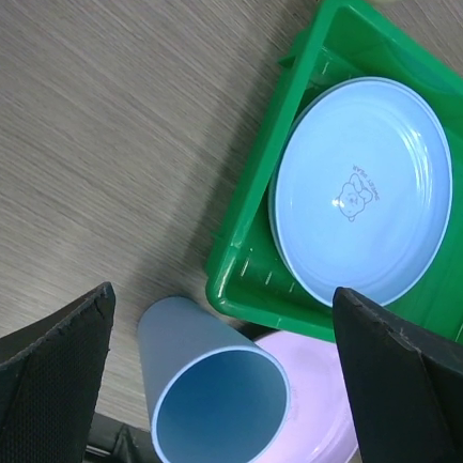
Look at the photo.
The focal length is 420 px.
1. What's the sideways correction so the jaws line up with the lilac plate located at 315,445? (in m) Roughly is fine.
0.09 metres to the right
2. What's the remaining forward stroke to the blue plastic cup? (in m) Roughly is fine.
Approximately 0.04 metres
3. How much more must the gripper move forward for its fingers to be level with the lilac plate located at 315,445? (in m) Roughly is fine.
Approximately 0.04 metres
4. how far ahead along the gripper direction is the light blue plate located at 360,188
(in m) Roughly is fine.
Approximately 0.21 metres
5. Sideways move to line up with the light blue plate located at 360,188, please. (in m) Roughly is fine.
0.12 metres to the right
